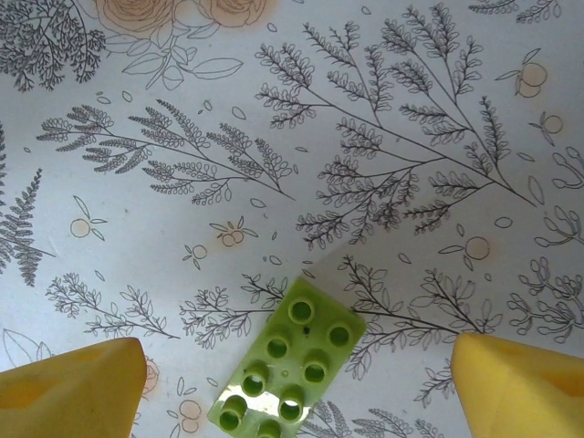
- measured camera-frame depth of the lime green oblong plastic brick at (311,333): 0.13 m
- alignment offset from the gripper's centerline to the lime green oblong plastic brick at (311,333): right by 0.01 m and down by 0.02 m
